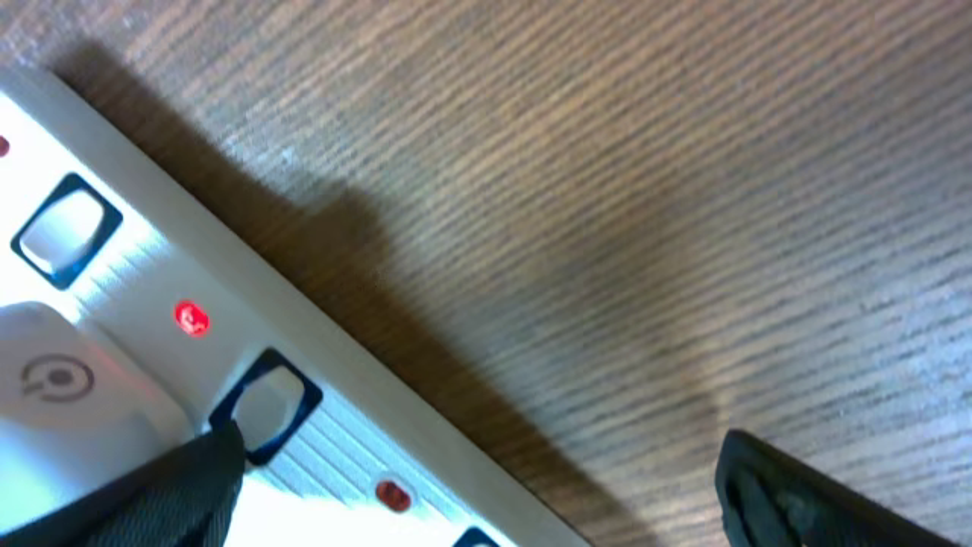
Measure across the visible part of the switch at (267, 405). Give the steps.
True size ~ 1.1 cm
Endpoints: (250, 383), (284, 428)
Size in the image = sqrt((284 - 250)**2 + (428 - 383)**2) = 56 px
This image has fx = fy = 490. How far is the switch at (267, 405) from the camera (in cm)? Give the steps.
Depth = focal length * true size / size in the image = 490 * 1.1 / 56 = 9.6 cm
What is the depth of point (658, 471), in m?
0.105
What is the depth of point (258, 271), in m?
0.108
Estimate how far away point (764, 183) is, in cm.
8.7
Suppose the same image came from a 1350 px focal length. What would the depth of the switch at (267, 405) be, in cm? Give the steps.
Depth = focal length * true size / size in the image = 1350 * 1.1 / 56 = 26.5 cm
